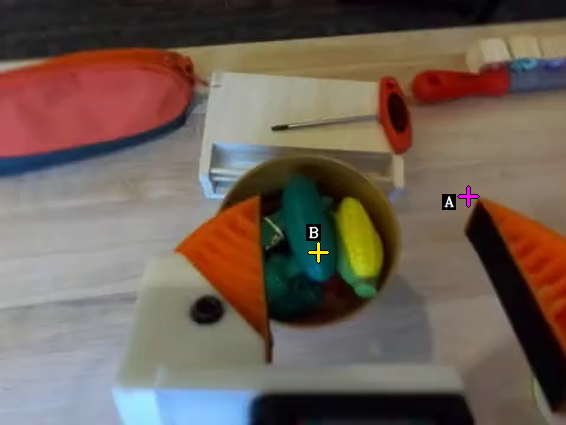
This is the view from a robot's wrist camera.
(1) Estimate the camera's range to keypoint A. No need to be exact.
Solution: 19 inches.
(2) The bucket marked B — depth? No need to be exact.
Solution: 13 inches.
